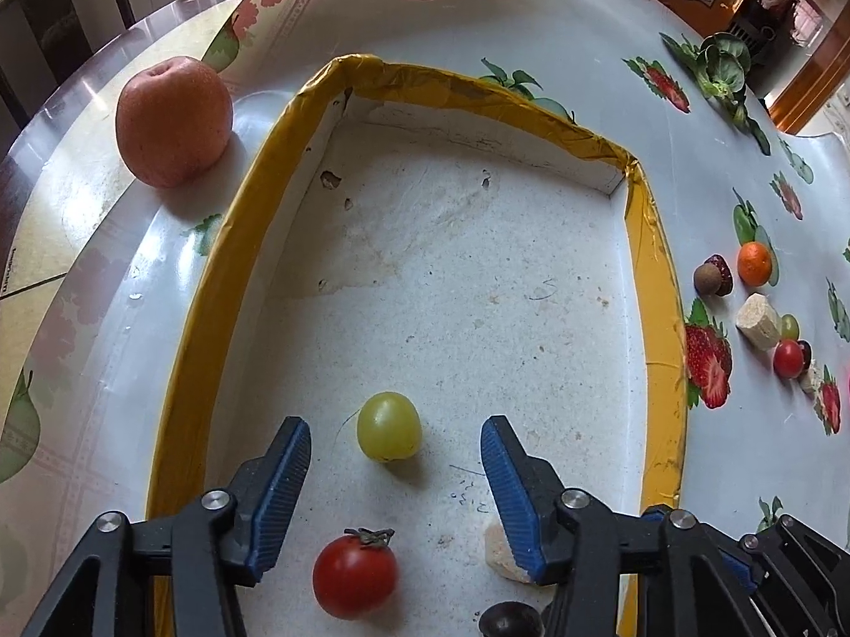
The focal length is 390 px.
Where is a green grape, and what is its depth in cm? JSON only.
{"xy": [387, 418], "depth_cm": 12.9}
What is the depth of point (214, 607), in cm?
4.6
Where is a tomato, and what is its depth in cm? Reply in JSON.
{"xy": [356, 570], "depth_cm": 10.6}
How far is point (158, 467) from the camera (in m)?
0.092
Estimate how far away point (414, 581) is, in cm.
12.7
